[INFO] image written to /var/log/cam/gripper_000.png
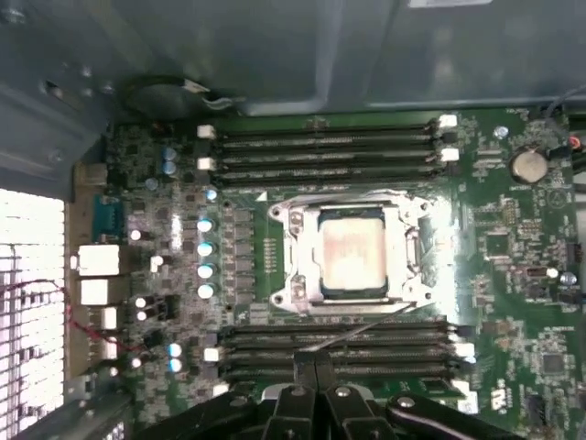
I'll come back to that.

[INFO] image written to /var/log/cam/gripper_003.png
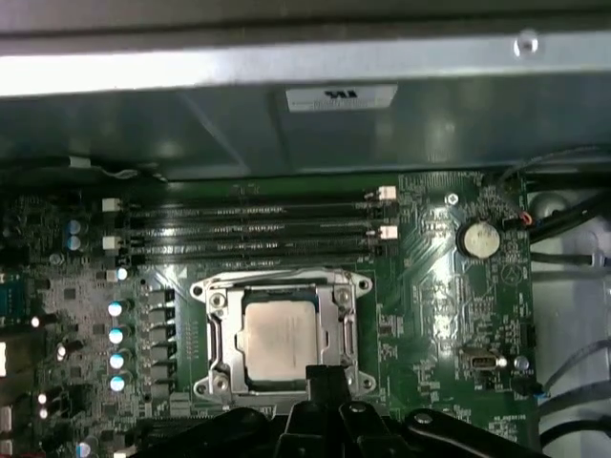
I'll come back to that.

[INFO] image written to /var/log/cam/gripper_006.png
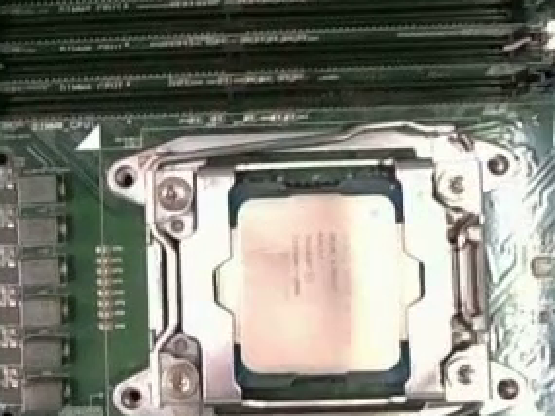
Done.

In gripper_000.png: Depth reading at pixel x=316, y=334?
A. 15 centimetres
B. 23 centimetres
B
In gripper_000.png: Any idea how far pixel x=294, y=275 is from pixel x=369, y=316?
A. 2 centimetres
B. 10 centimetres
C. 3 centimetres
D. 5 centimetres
D
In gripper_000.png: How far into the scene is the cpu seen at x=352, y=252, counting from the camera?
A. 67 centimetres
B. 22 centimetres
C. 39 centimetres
B
